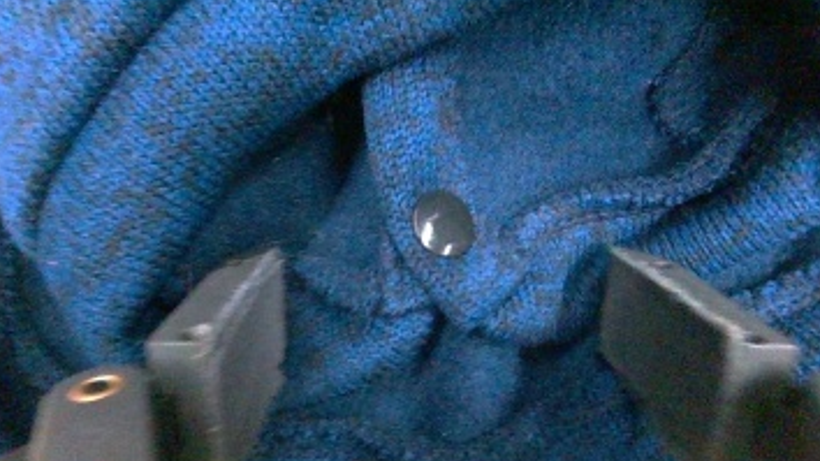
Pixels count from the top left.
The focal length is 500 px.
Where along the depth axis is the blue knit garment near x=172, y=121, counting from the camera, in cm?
7.9 cm
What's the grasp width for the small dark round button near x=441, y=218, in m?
0.011 m
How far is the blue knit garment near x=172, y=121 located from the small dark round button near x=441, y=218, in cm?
4.9 cm
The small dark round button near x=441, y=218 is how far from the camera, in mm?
96 mm
